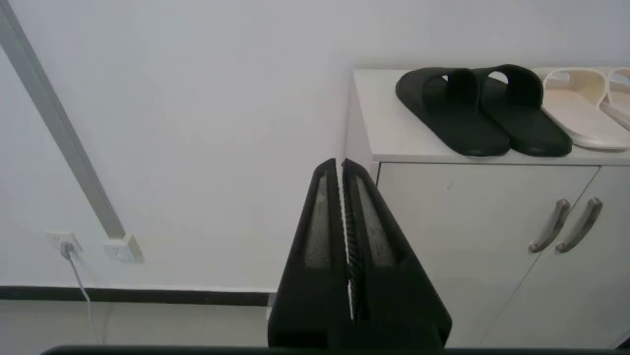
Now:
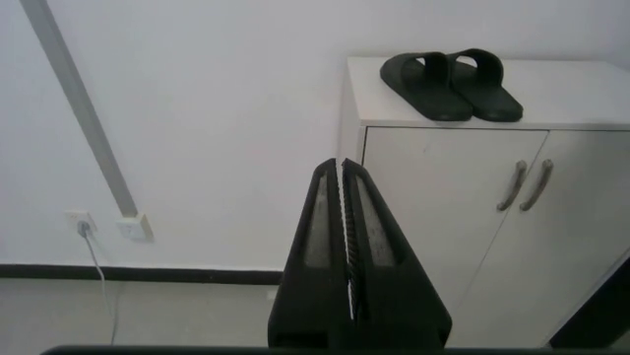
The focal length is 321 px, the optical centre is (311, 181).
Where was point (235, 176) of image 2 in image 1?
[230, 195]
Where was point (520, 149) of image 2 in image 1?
[563, 186]
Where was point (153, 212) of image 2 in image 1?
[141, 233]
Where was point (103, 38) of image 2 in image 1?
[78, 47]
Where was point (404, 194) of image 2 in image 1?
[422, 235]
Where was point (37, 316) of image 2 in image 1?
[18, 341]
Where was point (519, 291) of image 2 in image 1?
[546, 331]
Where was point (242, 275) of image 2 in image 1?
[239, 297]
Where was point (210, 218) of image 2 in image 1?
[203, 239]
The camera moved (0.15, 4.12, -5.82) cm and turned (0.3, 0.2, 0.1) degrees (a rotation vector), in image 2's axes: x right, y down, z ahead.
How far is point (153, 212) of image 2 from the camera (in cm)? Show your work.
In image 1: (141, 233)
Lens distortion: small
Corrected for the turn = (141, 233) rotated by (-0.3, -0.2, -0.1) degrees = (140, 235)
Parallax in y = 235 − 212 = 23 px
Pixels from centre = 235 − 181 = 54 px
Depth = (focal length × move down − pixels from centre × move ahead) ÷ parallax = (321 × 4.12 − 54 × (-5.82)) ÷ 23 = (1322.52 − (-314.28)) ÷ 23 = 1636.8 ÷ 23 = 71.2 cm
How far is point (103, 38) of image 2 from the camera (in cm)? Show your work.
In image 1: (78, 47)
Lens distortion: small
Corrected for the turn = (78, 47) rotated by (-0.3, -0.2, -0.1) degrees = (77, 49)
Parallax in x = 77 − 103 = -26 px
Pixels from centre = 77 − 311 = -234 px
Depth = (focal length × move right − pixels from centre × move ahead) ÷ parallax = (321 × 0.15 − (-234) × (-5.82)) ÷ (-26) = (48.15 − 1361.88) ÷ (-26) = -1313.73 ÷ (-26) = 50.5 cm
